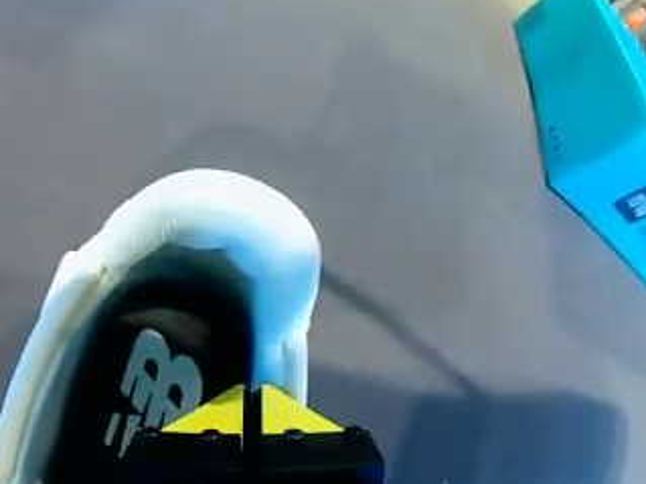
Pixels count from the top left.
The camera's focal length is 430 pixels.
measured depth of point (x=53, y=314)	8.3cm.
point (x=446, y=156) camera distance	31.5cm.
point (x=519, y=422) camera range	27.6cm.
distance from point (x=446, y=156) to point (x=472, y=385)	16.8cm.
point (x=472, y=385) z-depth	26.0cm.
